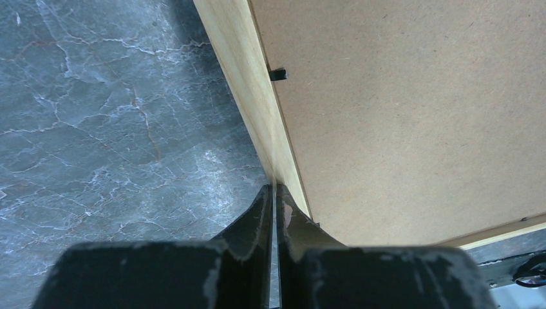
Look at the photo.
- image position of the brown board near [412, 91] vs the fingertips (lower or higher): higher
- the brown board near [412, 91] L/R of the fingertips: right
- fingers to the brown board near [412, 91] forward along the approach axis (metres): 0.028
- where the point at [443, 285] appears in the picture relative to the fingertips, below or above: below
